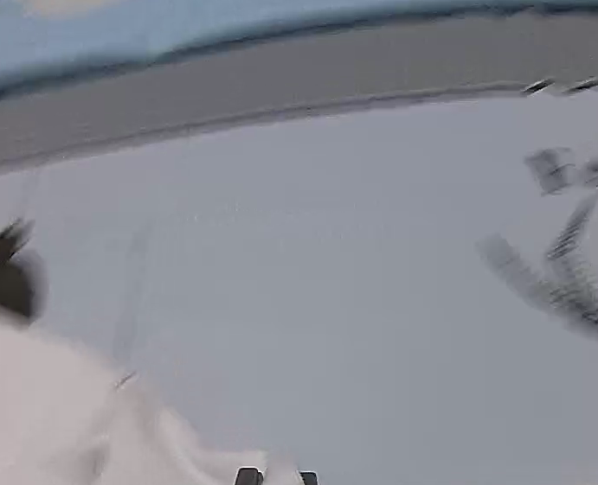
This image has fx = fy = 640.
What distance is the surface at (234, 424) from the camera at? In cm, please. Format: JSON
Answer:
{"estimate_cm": 17.3}
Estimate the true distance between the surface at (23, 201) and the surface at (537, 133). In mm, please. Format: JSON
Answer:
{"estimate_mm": 227}
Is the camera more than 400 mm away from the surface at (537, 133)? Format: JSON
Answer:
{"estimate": false}
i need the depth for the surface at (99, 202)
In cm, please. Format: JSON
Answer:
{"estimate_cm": 26.3}
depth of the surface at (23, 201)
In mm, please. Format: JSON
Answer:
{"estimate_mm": 273}
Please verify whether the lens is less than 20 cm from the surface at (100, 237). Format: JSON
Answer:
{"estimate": false}
